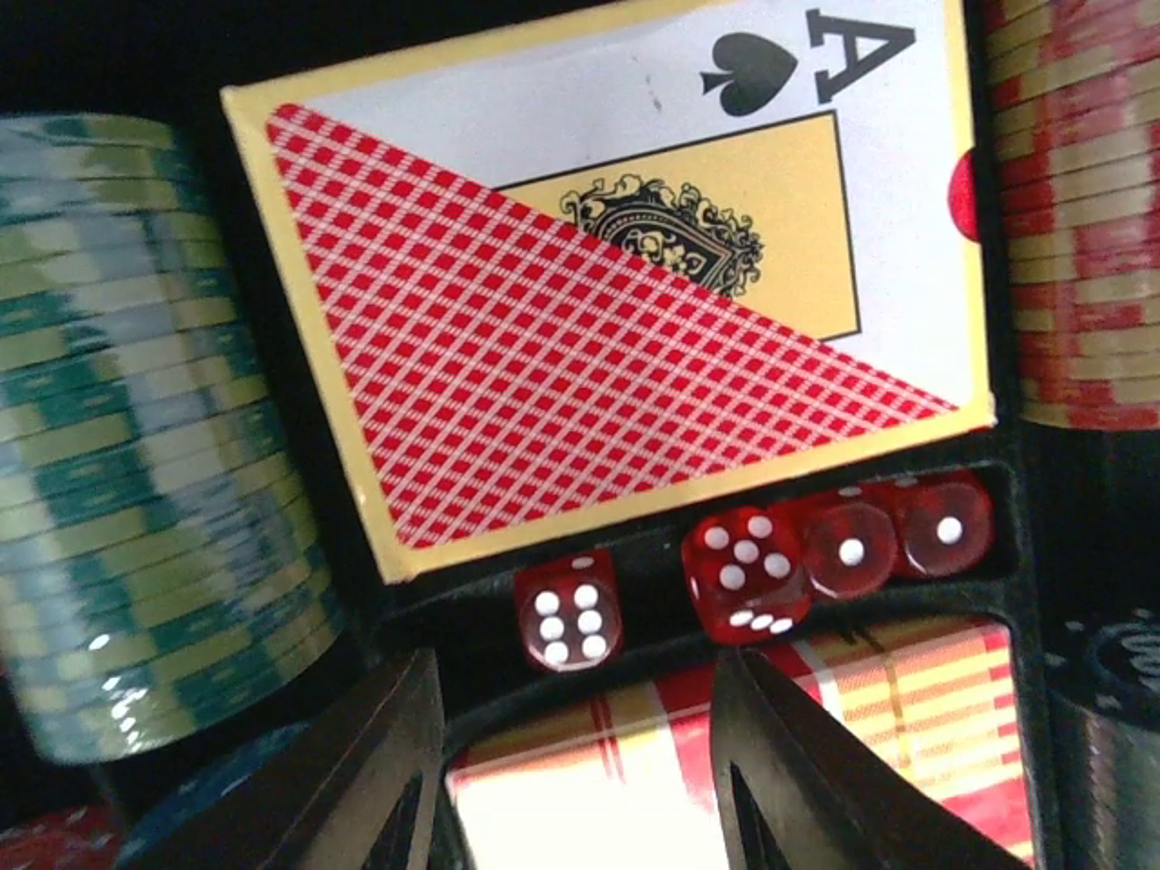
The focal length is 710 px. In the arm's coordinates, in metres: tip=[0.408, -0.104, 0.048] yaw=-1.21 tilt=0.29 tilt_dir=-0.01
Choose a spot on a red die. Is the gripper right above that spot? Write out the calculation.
Red die: pixel (566, 597)
Going straight down, the gripper lands at: (569, 652)
Offset right in the image ≈ -0.001 m
Offset up in the image ≈ 0.009 m
Image right, in the arm's axes = (cos(yaw), sin(yaw)) = (cos(-1.21), sin(-1.21)) = (0.353, -0.936)
Image up, in the arm's axes = (-sin(yaw), cos(yaw)) = (0.936, 0.353)
Move = offset right × image right + offset up × image up = -0.001 × (0.353, -0.936) + 0.009 × (0.936, 0.353) = (0.008, 0.004) m
New position = tip + move = (0.408, -0.104) + (0.008, 0.004) = (0.416, -0.100) m
Distance to move = √(0.008² + 0.004²) = 0.009 m
Lined up (within 0.02 m)? 0.009 < 0.02, so yes
